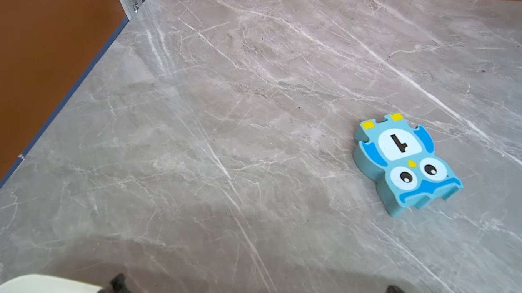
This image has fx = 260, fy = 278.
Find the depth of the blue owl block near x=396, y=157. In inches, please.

7.4 inches

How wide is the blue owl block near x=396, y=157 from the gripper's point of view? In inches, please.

2.0 inches

